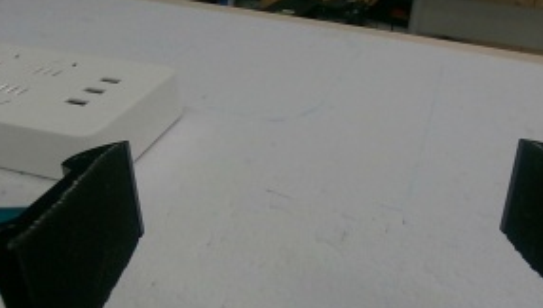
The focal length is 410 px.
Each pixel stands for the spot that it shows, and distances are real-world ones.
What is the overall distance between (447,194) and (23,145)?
8.12 inches

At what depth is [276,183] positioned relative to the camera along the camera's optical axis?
0.679 ft

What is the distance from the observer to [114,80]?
236 mm

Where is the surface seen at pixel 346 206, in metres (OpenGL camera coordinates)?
(0.036, -0.025, -0.193)

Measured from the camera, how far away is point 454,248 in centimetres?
17.1

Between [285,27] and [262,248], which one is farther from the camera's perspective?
[285,27]

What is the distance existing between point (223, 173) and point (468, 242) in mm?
121

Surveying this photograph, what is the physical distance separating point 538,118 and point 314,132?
0.153 m

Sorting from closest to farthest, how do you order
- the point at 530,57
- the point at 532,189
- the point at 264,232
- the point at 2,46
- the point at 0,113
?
the point at 532,189 < the point at 264,232 < the point at 0,113 < the point at 2,46 < the point at 530,57

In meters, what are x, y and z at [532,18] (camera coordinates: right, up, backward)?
(0.988, 0.513, -1.548)

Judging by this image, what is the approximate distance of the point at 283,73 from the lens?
1.069 ft

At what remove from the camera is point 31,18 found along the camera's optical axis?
0.437m

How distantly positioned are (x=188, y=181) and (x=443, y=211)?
0.408 feet

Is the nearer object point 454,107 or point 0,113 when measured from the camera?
point 0,113

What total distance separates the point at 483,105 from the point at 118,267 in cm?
27.4

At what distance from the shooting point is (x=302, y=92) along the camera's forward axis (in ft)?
0.970

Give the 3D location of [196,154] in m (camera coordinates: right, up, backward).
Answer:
(-0.041, -0.001, -0.228)

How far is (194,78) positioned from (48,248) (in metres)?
0.261

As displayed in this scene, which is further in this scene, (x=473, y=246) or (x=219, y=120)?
(x=219, y=120)

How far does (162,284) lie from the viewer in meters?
0.155

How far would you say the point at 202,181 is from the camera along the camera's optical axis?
0.208 m

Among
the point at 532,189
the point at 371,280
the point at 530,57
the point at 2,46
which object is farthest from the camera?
the point at 530,57

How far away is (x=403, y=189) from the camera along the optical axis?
0.671 feet
